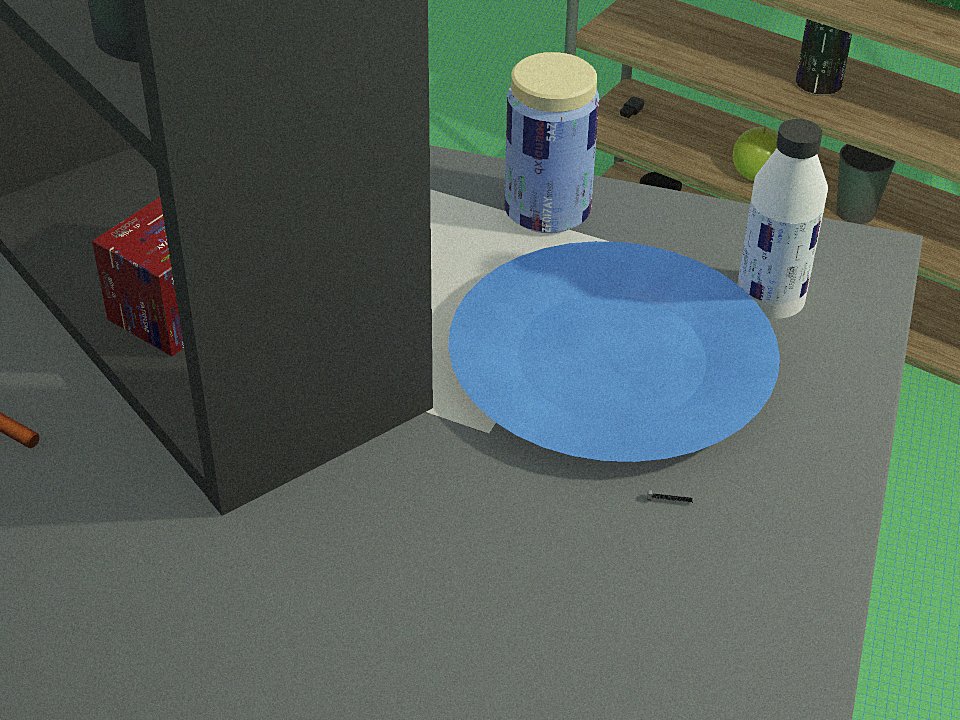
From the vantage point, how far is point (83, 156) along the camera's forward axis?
1238 mm

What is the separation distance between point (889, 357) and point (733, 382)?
0.13m

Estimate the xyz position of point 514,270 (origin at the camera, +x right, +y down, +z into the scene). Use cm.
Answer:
(2.6, -6.8, 115.6)

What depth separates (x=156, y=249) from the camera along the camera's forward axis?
1.05 metres

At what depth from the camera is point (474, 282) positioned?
116.8 cm

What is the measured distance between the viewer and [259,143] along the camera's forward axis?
835mm

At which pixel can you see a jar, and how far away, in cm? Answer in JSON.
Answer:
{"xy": [550, 142], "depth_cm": 114.9}

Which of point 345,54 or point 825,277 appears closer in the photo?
point 345,54

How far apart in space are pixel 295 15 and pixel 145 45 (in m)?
0.08

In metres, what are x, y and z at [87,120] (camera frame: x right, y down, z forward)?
(-0.313, -0.191, 1.222)

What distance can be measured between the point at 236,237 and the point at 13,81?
0.40 m

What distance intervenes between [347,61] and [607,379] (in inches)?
13.45

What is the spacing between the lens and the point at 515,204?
120.3 centimetres

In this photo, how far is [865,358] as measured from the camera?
110.9 cm

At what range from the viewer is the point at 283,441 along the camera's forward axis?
38.81 inches

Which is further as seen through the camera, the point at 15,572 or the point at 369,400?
the point at 369,400

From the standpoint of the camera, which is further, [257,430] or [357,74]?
[257,430]

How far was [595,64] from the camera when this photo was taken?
9.482 ft
